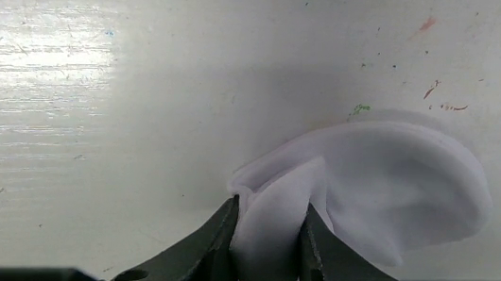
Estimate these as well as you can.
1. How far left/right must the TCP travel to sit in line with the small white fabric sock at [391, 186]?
right 5.4cm
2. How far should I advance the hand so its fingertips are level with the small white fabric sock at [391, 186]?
2.0cm
